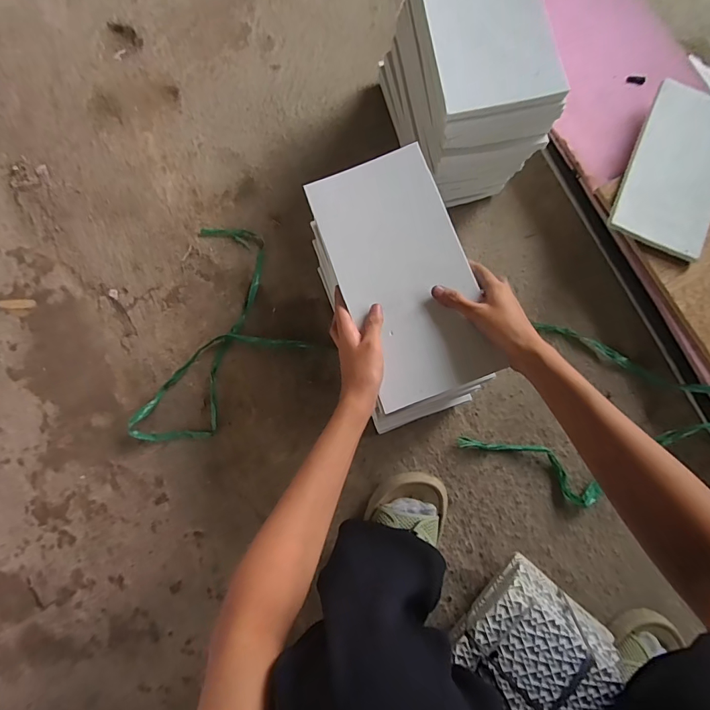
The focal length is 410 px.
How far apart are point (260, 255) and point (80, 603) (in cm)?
55.9

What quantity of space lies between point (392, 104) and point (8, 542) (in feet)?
2.926

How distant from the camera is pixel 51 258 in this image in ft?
2.193

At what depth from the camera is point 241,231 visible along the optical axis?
66.7 cm

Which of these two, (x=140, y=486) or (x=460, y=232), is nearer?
(x=140, y=486)

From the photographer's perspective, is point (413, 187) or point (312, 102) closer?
point (413, 187)

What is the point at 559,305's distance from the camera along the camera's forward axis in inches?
25.69

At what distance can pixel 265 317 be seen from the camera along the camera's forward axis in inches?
25.42

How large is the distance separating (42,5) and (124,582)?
102.4 centimetres

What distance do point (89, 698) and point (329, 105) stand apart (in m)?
0.961

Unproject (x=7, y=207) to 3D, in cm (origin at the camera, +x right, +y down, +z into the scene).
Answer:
(-58.3, -24.7, 68.4)

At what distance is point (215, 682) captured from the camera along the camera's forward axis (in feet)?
0.894

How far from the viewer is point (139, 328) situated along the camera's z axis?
2.106 ft

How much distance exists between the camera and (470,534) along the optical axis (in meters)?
0.592

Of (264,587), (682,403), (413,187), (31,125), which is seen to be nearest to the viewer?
(264,587)

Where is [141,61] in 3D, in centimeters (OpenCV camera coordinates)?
(-38.8, -53.5, 74.4)

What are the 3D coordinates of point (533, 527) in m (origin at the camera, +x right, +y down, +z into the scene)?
(0.260, 0.252, 0.595)

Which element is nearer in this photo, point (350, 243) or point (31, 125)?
point (350, 243)

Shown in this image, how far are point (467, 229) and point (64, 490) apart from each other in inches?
28.79

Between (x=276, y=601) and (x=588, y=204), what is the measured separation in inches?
27.32

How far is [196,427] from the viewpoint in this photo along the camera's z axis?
608mm

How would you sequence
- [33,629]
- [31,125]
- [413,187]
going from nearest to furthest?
[413,187]
[33,629]
[31,125]

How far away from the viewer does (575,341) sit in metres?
0.635
